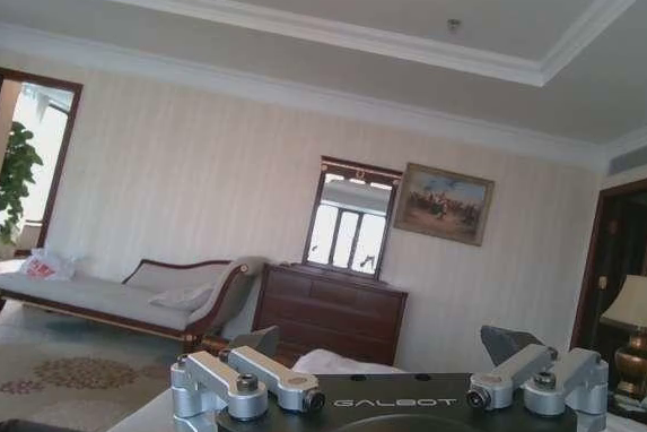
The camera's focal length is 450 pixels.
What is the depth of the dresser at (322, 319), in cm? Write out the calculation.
Real span ≈ 113.4 cm
Endpoints: (256, 306), (398, 334)
Span in the image = √((398 - 256)² + (334 - 306)²) = 145 px
Distance = focal length × real span / span in the image = 450 × 113.4 / 145 = 351.9 cm
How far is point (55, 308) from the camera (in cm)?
317.1
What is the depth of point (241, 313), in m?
3.790
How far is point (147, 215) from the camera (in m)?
3.909
